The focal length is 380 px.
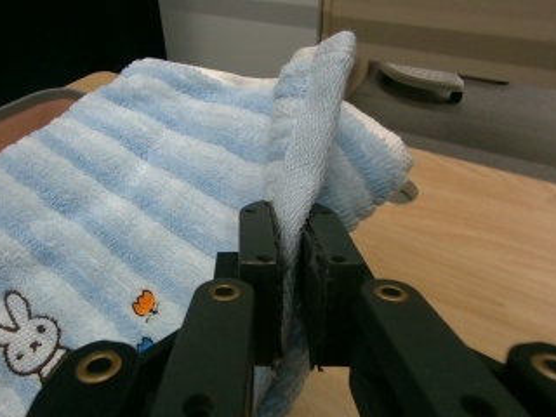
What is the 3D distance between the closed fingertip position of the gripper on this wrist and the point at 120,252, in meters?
0.060

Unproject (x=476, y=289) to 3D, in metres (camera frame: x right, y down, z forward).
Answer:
(0.154, 0.063, 0.304)

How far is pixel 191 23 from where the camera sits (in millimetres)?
1508

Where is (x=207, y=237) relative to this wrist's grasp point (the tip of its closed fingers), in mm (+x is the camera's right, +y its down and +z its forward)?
(-26, 4, 21)

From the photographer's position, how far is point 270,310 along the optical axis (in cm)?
7.8

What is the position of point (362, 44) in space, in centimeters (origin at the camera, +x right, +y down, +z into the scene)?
(29.3, -57.7, 134.6)

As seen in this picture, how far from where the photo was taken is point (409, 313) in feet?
0.213

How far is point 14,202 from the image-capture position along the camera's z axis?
13.1 centimetres

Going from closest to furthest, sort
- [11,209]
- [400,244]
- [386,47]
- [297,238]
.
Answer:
[297,238] < [11,209] < [400,244] < [386,47]

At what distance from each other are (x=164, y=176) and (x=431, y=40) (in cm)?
132.4

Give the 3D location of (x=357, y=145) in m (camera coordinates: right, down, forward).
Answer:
(0.028, -0.023, 0.139)

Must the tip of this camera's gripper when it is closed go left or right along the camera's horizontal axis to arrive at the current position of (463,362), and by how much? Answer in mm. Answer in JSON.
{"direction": "right", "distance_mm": 25}

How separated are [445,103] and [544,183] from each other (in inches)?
59.61

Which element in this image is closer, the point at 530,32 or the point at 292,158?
the point at 292,158

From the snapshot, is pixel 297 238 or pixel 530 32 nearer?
pixel 297 238

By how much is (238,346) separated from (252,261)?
0.024 m

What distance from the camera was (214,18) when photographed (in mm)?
1460

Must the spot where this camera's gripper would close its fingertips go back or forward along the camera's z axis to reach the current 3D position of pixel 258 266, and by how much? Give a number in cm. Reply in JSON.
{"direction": "back", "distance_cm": 3.5}

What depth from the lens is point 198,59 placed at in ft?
5.262

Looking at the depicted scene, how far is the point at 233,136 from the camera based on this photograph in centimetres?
16.8

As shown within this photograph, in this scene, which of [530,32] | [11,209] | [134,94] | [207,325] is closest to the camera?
[207,325]

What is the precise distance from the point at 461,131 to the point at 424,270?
4.796ft

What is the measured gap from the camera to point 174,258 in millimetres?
129

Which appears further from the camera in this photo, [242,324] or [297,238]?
[297,238]

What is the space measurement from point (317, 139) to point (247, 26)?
1.493 m

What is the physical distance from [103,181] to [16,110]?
30.0 cm

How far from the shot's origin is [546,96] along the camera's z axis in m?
1.801
